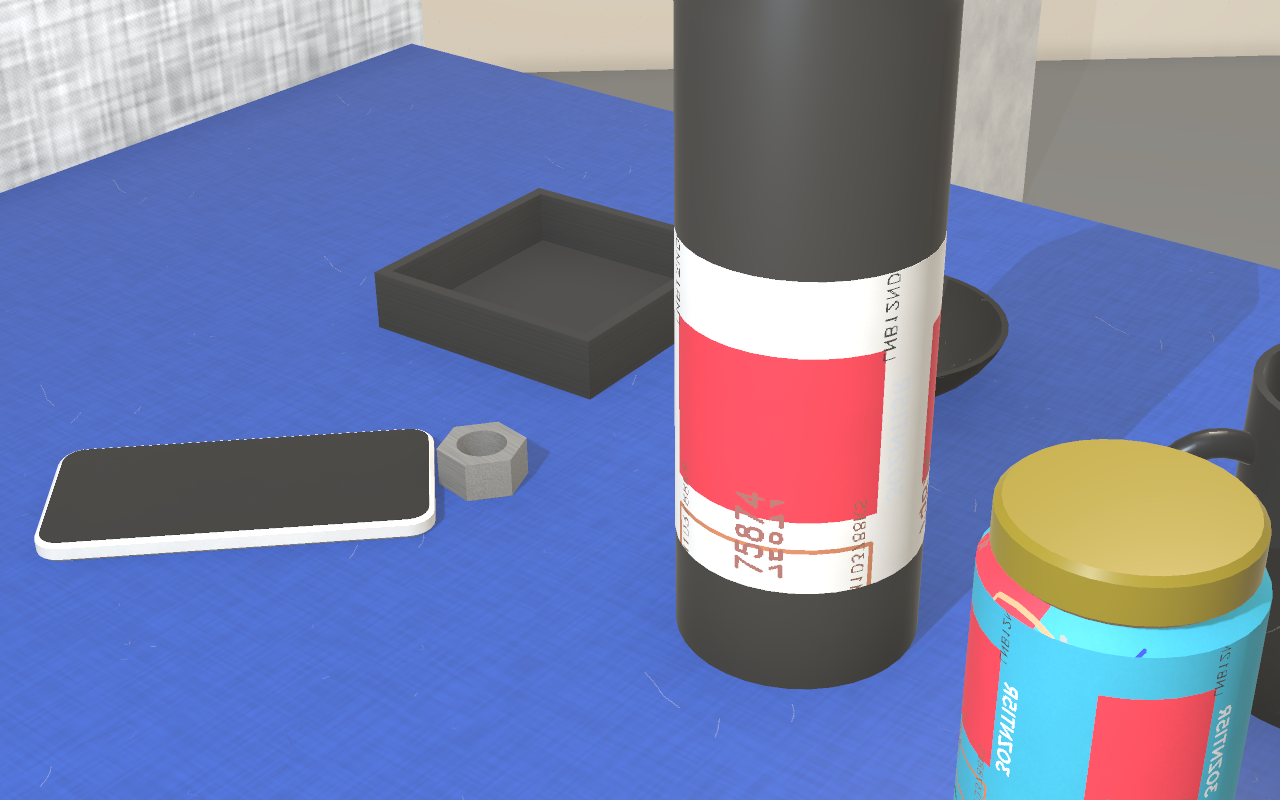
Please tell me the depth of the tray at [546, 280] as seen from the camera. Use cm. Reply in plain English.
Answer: 91.4 centimeters, roughly.
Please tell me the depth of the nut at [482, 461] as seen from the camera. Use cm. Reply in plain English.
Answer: 73.4 centimeters, roughly.
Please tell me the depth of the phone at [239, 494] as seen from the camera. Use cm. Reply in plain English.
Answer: 73.2 centimeters, roughly.
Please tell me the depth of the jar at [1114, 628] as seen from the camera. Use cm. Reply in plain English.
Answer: 43.5 centimeters, roughly.
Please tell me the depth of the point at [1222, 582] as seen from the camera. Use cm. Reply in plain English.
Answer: 43.0 centimeters, roughly.
